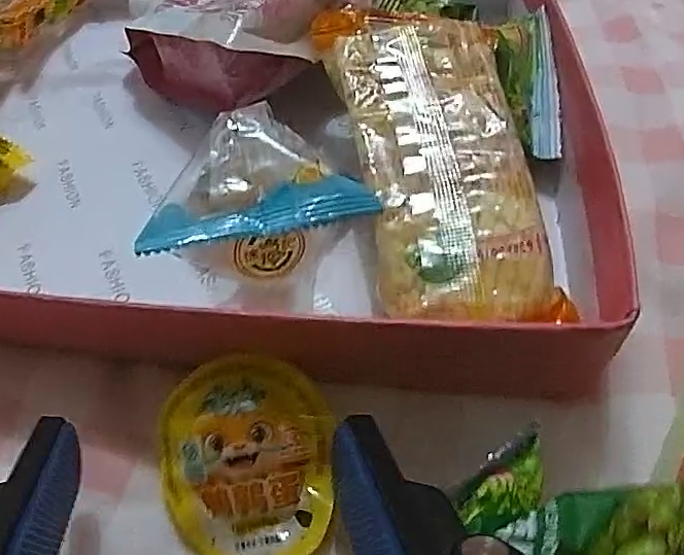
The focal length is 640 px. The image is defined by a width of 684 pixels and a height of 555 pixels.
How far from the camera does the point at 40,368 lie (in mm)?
143

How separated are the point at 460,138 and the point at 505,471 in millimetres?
75

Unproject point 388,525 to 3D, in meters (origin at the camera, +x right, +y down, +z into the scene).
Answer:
(0.008, 0.037, 0.089)

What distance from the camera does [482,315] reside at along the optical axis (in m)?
0.13

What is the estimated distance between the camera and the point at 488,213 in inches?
5.41

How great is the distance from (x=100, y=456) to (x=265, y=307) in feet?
0.17

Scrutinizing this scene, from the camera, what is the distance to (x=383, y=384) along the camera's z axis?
0.449ft

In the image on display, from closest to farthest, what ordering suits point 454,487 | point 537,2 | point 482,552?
point 482,552, point 454,487, point 537,2

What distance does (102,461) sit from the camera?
0.428ft

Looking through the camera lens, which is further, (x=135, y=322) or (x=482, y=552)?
(x=135, y=322)

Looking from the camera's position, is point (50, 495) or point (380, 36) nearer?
point (50, 495)

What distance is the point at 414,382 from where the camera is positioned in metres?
0.14

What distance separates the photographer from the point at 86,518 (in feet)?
0.40

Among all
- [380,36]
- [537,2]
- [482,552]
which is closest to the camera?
[482,552]

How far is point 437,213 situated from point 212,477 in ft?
0.24

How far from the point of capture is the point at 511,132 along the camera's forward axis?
145 mm

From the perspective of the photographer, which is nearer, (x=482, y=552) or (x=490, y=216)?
(x=482, y=552)

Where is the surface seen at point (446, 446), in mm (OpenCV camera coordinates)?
(23, 36, 133)

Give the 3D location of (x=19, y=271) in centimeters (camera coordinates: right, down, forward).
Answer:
(-8.8, -0.2, 15.8)

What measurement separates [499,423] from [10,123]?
0.18 metres

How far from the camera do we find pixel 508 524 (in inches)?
4.39

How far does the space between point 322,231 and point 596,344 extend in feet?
0.25

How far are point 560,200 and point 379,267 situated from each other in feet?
0.22
